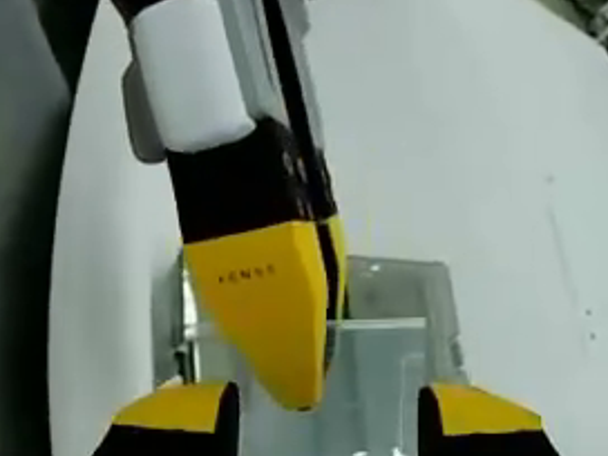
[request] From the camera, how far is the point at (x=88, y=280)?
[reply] Around 0.295 m
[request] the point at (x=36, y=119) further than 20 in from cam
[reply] No
